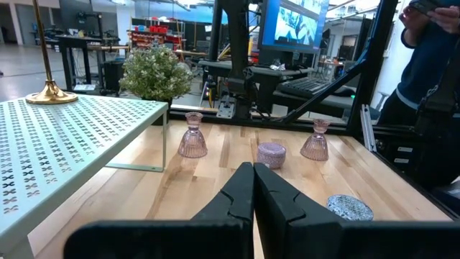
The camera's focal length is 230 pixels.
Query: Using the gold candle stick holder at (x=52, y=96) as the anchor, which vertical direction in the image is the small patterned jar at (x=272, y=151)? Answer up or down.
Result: Down
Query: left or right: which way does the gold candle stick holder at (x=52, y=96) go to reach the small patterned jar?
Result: Right
